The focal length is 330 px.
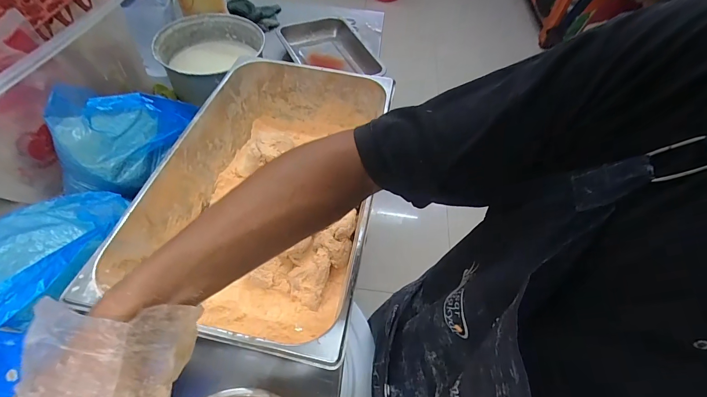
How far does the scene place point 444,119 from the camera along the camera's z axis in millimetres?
258

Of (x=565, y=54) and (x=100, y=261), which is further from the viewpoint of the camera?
(x=100, y=261)

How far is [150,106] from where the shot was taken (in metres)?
0.529

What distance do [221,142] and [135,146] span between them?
0.142 meters

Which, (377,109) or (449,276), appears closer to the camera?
(449,276)

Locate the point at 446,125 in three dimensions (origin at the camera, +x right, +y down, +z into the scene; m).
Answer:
(0.071, -0.056, 0.254)

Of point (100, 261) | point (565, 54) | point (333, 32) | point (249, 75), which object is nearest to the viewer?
point (565, 54)

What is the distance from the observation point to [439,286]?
0.392m

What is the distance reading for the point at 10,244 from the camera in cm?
41.4

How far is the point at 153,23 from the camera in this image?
74.2 centimetres

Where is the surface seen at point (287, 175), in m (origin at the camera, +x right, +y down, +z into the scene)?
(-0.051, -0.018, 0.258)

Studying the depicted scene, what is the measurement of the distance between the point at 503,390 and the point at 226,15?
0.861m

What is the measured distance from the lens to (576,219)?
21.1 cm

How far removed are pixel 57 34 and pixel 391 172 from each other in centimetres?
59.3

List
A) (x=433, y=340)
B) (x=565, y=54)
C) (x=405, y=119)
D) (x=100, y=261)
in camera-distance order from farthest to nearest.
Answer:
1. (x=100, y=261)
2. (x=433, y=340)
3. (x=405, y=119)
4. (x=565, y=54)

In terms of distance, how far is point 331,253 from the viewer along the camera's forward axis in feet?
1.692

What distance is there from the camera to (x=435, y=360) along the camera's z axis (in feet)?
1.140

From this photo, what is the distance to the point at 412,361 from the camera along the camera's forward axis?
1.286ft

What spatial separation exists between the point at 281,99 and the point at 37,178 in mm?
442

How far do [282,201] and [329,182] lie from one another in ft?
0.140

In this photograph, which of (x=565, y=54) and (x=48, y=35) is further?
(x=48, y=35)

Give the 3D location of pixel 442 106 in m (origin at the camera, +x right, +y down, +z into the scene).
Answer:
(0.071, -0.074, 0.266)

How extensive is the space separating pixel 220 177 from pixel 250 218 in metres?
0.452
